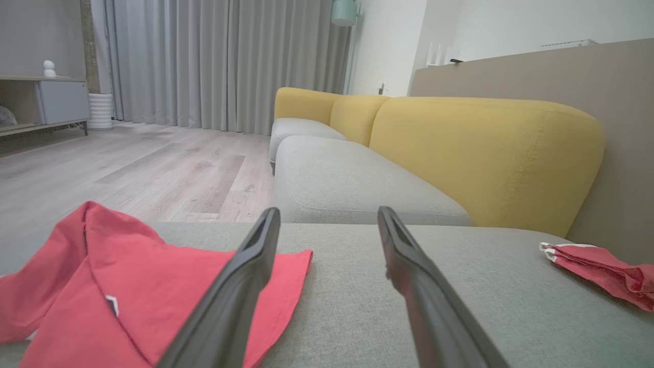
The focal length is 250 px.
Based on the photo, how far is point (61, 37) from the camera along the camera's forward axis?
6.939 feet

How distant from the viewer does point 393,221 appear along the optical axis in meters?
0.097

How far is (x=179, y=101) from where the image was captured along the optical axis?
3.174 metres

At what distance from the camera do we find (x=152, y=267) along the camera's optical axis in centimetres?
22.9

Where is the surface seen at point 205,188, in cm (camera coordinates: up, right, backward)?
(3.8, -72.4, -147.3)

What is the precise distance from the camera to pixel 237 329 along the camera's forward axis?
56 mm

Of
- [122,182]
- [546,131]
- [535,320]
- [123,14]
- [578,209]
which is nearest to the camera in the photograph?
[535,320]

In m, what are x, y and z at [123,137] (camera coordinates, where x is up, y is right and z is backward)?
(0.550, -1.949, -2.323)

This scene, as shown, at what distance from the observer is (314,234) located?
40.7 cm

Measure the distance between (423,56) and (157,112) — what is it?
320.7 cm

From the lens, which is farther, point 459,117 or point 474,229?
point 459,117

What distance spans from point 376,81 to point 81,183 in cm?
237.6

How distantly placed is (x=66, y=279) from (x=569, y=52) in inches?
53.42

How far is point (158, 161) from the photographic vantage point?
181.7 centimetres

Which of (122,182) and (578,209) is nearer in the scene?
(578,209)

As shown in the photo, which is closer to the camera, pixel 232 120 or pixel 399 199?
pixel 399 199

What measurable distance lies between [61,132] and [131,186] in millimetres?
1710

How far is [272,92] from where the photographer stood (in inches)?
133.41

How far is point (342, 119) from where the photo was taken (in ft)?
7.529

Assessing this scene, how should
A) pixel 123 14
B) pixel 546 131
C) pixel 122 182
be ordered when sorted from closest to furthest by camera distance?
pixel 546 131 → pixel 122 182 → pixel 123 14

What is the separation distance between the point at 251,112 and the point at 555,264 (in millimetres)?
3564

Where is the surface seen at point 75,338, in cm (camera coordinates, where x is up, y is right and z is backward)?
(-10.7, -18.7, -17.3)

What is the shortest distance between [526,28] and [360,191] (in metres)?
1.370
